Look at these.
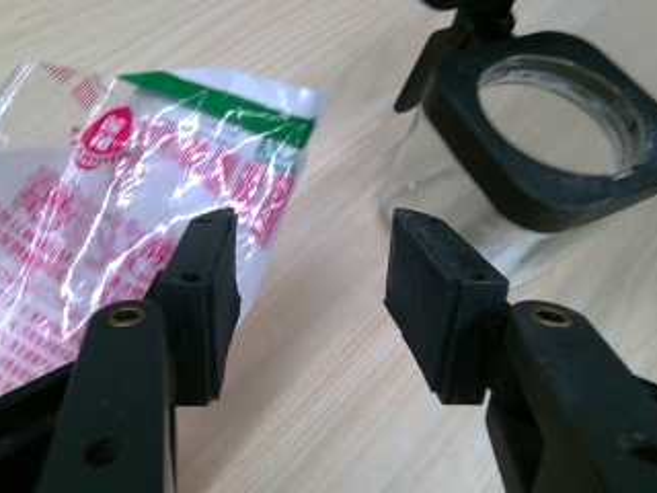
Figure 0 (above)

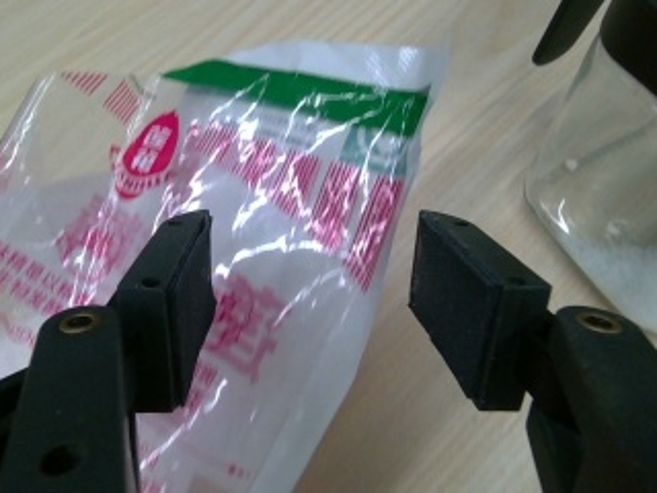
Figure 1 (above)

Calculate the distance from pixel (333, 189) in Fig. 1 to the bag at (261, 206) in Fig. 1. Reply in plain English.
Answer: Roughly 0.019 metres in a straight line.
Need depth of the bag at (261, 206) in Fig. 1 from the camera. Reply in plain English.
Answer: Approximately 0.116 metres.
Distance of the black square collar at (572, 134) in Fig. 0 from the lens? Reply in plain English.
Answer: About 0.279 metres.
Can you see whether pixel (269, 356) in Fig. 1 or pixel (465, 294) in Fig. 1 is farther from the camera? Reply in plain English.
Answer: It would be pixel (269, 356) in Fig. 1.
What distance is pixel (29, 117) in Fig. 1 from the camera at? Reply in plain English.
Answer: It's about 0.113 metres away.
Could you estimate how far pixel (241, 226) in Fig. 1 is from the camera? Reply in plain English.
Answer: Depth: 0.115 metres.
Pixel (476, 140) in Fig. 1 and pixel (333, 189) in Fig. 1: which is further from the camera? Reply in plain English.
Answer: pixel (476, 140) in Fig. 1
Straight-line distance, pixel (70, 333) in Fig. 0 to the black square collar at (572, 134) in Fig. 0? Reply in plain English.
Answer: Approximately 0.284 metres.
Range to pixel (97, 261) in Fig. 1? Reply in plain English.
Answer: Somewhere near 0.117 metres.
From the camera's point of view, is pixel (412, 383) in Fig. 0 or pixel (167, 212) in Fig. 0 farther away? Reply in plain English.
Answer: The more distant is pixel (412, 383) in Fig. 0.
